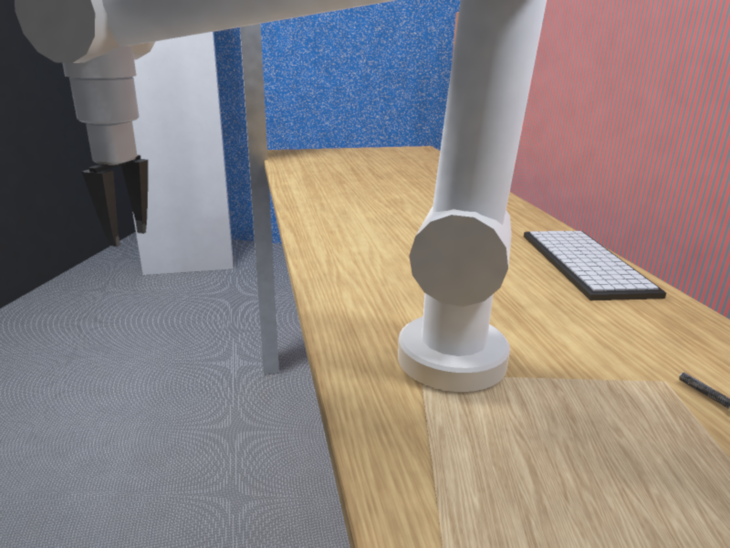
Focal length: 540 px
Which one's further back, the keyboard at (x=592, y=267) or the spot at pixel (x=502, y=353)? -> keyboard at (x=592, y=267)
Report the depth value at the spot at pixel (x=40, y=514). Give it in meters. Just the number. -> 1.50
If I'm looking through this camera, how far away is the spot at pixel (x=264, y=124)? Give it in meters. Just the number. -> 1.75
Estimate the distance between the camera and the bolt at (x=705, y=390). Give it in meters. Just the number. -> 0.64
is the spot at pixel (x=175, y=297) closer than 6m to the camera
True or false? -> true
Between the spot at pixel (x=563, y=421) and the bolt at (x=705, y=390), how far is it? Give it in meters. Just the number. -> 0.19
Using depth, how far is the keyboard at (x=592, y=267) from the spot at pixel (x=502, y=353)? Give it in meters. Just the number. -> 0.41
